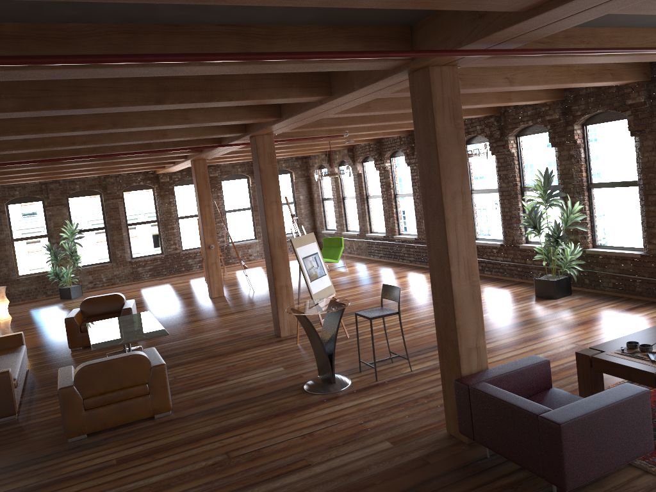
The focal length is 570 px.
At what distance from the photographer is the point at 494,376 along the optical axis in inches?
177

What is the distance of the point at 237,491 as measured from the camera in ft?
14.3

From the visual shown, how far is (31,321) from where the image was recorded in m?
12.5

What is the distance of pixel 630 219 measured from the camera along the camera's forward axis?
8.56 meters

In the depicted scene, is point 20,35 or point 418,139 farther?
point 418,139

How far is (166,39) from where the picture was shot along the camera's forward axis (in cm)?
360

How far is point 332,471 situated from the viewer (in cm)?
449

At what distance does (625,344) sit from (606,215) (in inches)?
176

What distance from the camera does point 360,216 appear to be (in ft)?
52.5

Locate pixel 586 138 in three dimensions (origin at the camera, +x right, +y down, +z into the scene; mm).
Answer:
(4136, -1297, 9080)

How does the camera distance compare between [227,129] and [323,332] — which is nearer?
[323,332]

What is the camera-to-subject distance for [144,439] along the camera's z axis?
18.1 feet

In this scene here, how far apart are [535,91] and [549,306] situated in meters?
3.32

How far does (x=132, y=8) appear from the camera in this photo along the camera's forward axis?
3.23 m

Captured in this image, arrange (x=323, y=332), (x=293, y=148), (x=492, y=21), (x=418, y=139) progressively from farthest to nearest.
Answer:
(x=293, y=148) > (x=323, y=332) > (x=418, y=139) > (x=492, y=21)

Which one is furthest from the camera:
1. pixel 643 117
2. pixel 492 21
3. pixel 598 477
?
pixel 643 117

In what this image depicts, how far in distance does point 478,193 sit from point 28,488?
9219 millimetres

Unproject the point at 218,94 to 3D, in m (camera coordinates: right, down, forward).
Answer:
(-1.01, -1.15, 5.23)

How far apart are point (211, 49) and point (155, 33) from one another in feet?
1.17

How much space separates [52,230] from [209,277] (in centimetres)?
591

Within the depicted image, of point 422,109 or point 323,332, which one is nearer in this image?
point 422,109

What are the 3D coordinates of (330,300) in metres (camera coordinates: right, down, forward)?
(0.03, 0.93, 6.50)

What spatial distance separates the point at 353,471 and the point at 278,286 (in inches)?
172
